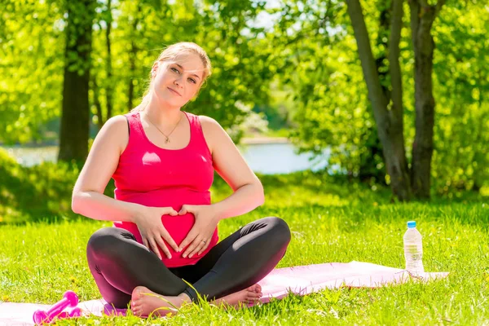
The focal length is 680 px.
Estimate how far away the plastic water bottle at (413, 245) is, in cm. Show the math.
Edge pixels: (411, 220), (414, 276)
Real size ~ 38.5 cm
Size in pixels = sqrt((414 - 411)**2 + (276 - 220)**2) = 56 px
Distance = focal length * real size / size in pixels = 680 * 38.5 / 56 = 467.5 cm
